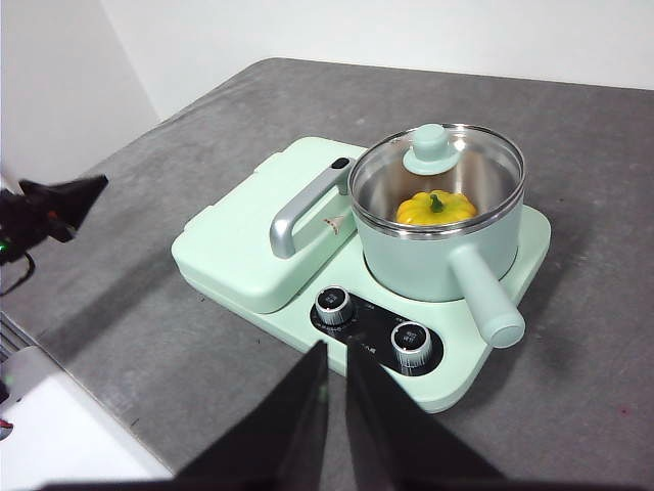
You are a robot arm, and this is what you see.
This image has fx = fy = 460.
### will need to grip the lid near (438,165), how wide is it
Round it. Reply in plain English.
The span of the lid near (438,165) from edge to edge is 10cm.

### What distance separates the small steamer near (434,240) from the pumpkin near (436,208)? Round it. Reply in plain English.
A straight line from the small steamer near (434,240) to the pumpkin near (436,208) would be 6cm long.

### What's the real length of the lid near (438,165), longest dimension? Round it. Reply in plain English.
A ruler laid along the lid near (438,165) would read about 15cm.

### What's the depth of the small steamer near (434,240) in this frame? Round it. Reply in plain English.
The estimated depth of the small steamer near (434,240) from the camera is 37cm.

